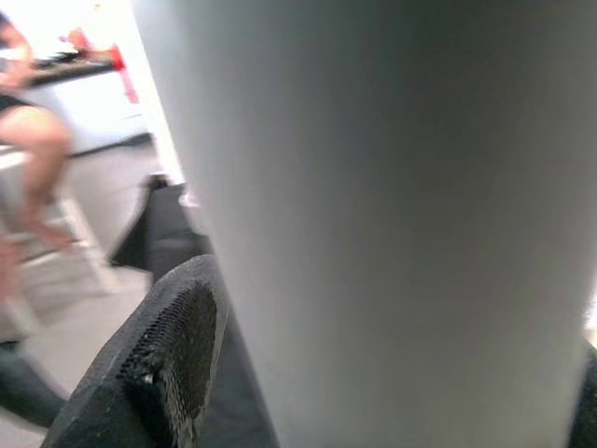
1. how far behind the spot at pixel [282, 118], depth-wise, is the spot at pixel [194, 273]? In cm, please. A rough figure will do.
3 cm
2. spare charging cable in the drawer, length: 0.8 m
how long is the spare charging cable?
The spare charging cable is 0.8 m long.
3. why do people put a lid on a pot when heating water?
A lid traps heat and steam, so the water boils sooner.
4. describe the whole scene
A smooth, out-of-focus grey object fills the middle and right of the frame, with black mesh-textured material at the lower left. Behind it on the left, someone with bare legs appears to be seated by white stool-like legs on a pale floor. Some blurry red items are near the top left.
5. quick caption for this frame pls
A plain grey surface close to the camera blocks most of the view, with black mesh material beside it and a person's bare leg blurred in the background.
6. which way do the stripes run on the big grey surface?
No stripes, it's plain grey.
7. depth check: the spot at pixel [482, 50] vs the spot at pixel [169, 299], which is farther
The spot at pixel [169, 299]
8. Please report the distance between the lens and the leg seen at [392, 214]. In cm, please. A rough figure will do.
5 cm
